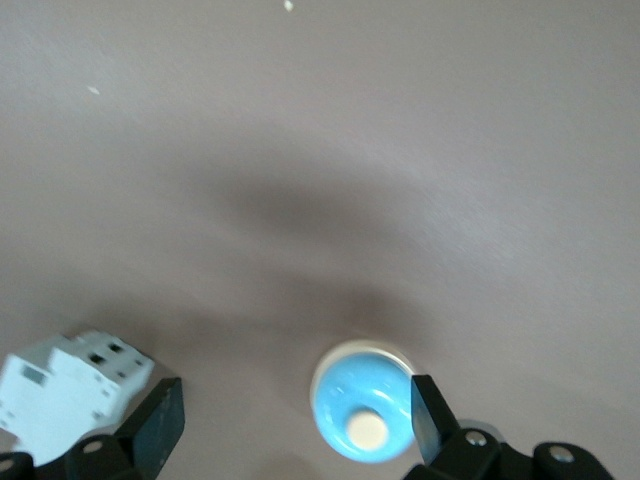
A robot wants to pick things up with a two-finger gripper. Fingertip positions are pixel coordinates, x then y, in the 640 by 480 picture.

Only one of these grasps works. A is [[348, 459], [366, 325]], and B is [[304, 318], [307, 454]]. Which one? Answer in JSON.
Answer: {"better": "A", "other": "slips"}

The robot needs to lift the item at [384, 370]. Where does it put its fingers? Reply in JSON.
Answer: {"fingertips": [[296, 391], [421, 397]]}

